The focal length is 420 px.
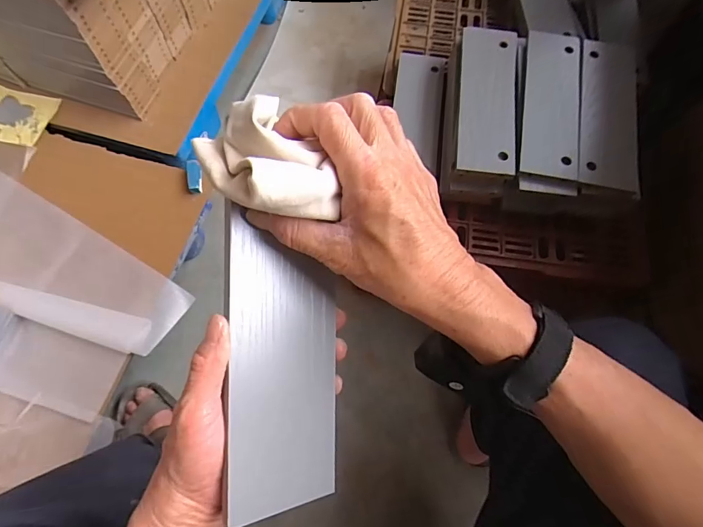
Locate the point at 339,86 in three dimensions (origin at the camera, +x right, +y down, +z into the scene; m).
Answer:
(-0.030, -0.423, 0.994)

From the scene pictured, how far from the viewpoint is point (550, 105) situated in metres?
0.61

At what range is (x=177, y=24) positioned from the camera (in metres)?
0.83

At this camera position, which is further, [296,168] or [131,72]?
[131,72]

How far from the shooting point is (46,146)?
0.80 meters

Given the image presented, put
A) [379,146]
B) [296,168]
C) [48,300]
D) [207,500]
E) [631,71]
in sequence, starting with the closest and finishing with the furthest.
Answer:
[296,168] < [379,146] < [207,500] < [631,71] < [48,300]

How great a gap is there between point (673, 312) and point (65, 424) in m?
0.94

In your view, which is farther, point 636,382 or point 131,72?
point 131,72

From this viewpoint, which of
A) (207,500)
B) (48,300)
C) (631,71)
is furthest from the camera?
(48,300)

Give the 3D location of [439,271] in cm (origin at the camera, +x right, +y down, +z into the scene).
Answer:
(5.1, 0.5, 24.2)

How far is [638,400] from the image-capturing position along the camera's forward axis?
0.805 ft

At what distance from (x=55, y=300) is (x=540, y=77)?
2.789 ft

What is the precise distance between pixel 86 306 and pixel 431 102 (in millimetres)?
668

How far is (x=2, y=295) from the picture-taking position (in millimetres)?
673

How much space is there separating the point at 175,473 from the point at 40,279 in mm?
606

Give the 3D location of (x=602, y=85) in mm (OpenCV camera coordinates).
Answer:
(369, -262, 611)

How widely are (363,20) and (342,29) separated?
5.8cm

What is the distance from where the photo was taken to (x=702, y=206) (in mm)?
578

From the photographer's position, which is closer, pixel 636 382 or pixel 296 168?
pixel 296 168

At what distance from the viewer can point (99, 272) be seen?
27.65 inches

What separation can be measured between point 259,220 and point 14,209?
74.4cm

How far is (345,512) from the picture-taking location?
753 millimetres

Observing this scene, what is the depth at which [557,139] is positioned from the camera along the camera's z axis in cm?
58.7
